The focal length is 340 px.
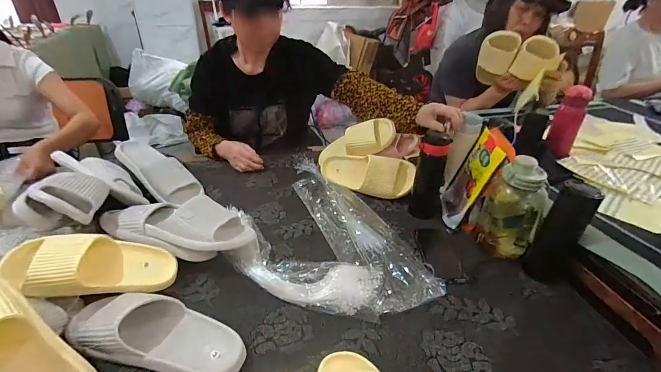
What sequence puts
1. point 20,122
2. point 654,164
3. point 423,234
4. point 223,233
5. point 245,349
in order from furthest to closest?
point 20,122, point 654,164, point 423,234, point 223,233, point 245,349

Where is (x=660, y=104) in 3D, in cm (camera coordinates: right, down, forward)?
(141.0, -34.7, 144.6)

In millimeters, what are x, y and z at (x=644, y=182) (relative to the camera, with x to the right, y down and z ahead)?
(761, -9, 821)

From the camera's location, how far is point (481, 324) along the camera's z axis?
58.8cm

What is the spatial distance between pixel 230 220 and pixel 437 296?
1.424 feet

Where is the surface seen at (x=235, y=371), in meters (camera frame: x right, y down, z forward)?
(-0.139, 0.271, 0.495)

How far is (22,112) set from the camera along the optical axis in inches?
45.54

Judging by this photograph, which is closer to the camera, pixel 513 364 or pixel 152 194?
pixel 513 364

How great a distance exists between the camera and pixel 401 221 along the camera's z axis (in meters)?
0.83

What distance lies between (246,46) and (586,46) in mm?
2229

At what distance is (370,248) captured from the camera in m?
0.74

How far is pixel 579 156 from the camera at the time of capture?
93.0 centimetres

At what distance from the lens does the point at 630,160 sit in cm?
92.0

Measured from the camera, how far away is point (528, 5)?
114.5 centimetres

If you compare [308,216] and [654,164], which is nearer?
[308,216]

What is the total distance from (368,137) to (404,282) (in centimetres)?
43.0

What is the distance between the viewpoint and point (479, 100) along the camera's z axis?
4.478ft

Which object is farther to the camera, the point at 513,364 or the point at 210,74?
the point at 210,74

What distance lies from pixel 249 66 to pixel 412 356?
2.985 ft

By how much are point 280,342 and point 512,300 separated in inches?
16.98

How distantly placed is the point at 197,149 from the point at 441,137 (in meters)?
0.76

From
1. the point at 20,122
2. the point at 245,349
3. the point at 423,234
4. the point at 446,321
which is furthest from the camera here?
the point at 20,122

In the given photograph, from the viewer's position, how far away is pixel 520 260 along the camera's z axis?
71.8cm
